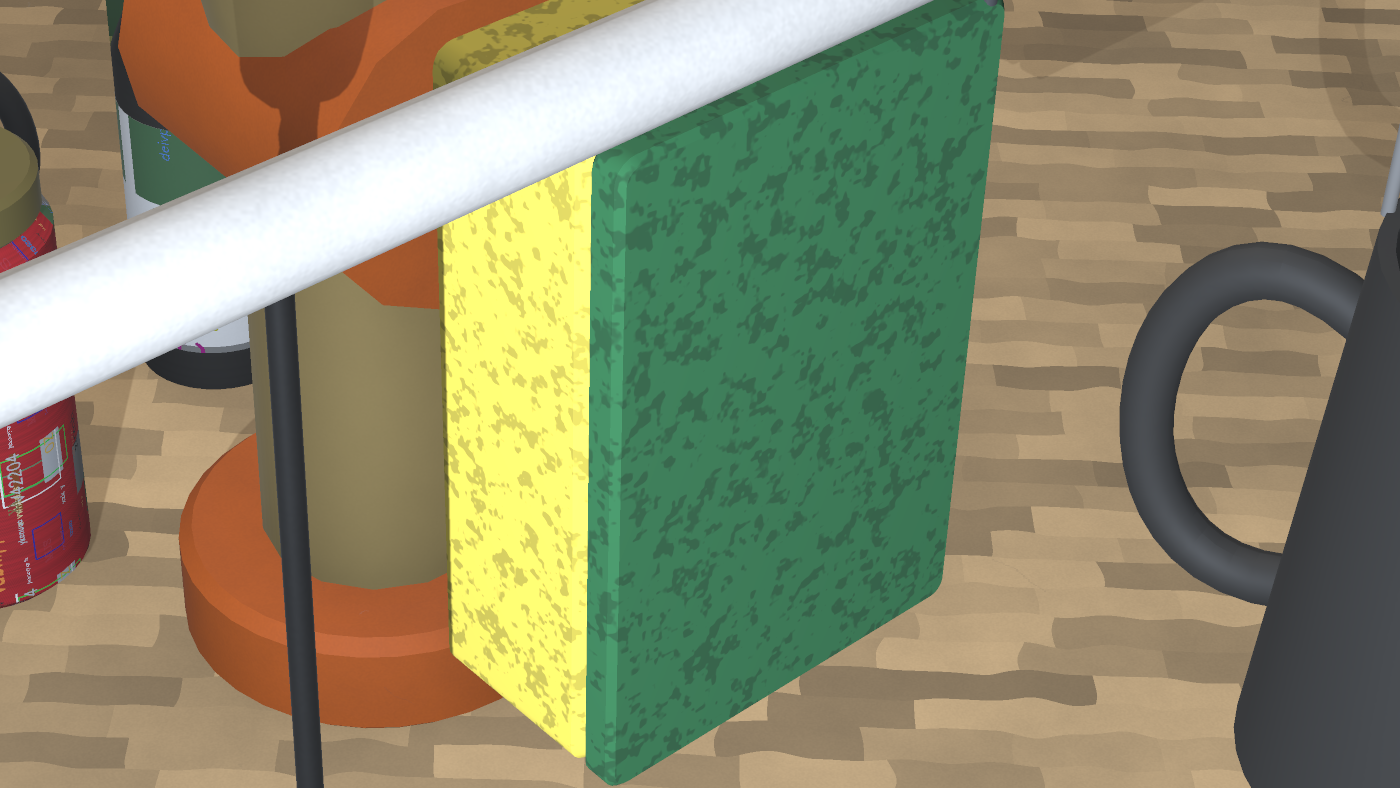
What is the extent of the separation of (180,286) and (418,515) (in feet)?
1.736

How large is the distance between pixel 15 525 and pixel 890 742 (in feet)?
0.864

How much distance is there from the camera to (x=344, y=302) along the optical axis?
752 mm

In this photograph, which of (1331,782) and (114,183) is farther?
(114,183)

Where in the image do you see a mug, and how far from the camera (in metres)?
(1339, 528), 0.471 metres

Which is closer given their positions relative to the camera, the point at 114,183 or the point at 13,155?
the point at 13,155

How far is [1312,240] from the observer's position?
1039 mm

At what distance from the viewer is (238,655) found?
0.811 m

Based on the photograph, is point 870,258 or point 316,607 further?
point 316,607

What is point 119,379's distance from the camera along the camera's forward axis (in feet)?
3.099

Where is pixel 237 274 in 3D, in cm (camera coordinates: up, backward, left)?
(1.2, -27.7, 4.5)

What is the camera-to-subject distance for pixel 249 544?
32.48 inches

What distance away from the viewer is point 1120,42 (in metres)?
1.152

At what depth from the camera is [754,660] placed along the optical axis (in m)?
0.391

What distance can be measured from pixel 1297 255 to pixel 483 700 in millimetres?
394

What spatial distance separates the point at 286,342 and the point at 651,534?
0.079 metres

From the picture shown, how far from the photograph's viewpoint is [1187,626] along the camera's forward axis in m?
0.865

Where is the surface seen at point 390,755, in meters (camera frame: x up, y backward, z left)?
(-0.103, -0.807, 0.088)
